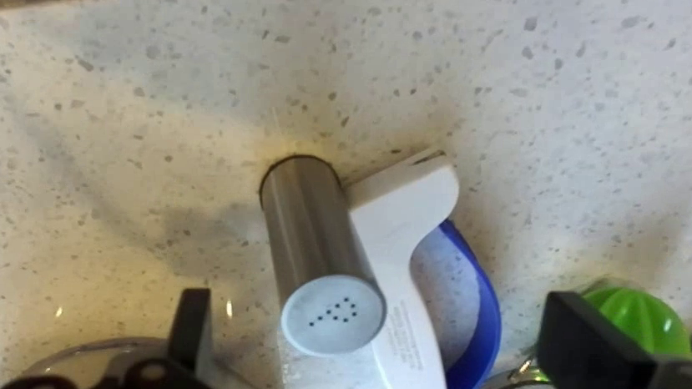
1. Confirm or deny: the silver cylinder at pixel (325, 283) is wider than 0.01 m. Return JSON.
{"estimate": true}
